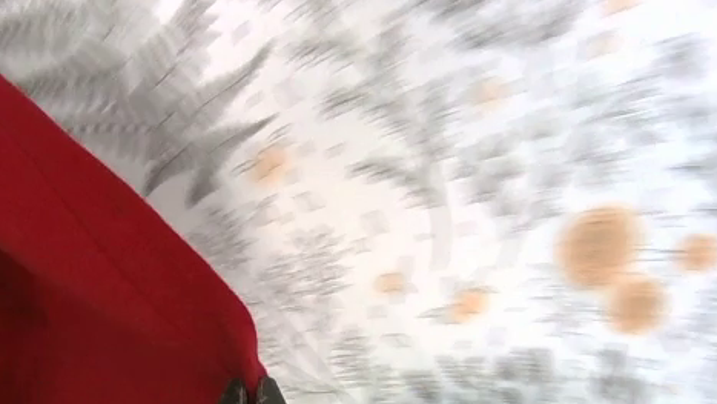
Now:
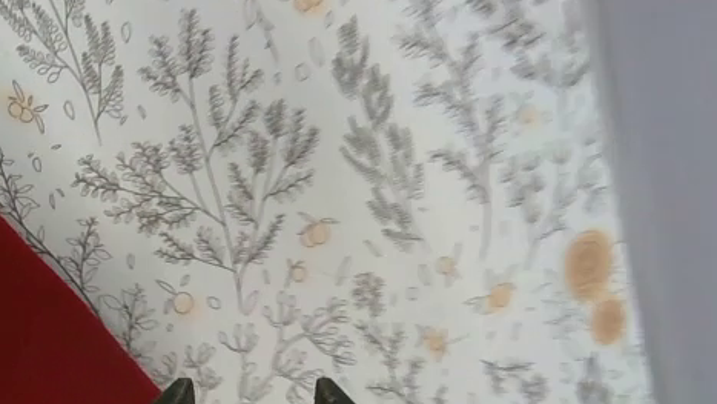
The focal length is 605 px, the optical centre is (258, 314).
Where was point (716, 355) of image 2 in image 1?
out of view
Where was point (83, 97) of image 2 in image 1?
out of view
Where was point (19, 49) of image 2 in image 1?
out of view
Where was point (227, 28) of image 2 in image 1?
out of view
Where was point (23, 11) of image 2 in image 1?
out of view
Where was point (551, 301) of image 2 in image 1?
out of view
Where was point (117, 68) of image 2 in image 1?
out of view
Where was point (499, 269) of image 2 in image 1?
out of view
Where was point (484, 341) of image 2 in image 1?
out of view
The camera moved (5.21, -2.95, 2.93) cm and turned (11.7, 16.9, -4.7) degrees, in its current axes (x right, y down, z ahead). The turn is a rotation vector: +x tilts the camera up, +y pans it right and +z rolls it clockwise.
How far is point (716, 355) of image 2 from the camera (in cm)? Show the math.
In image 1: out of view, so can't triangulate
Estimated depth ≈ 36.5 cm
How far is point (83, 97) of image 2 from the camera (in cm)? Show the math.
In image 1: out of view, so can't triangulate
Estimated depth ≈ 22.6 cm
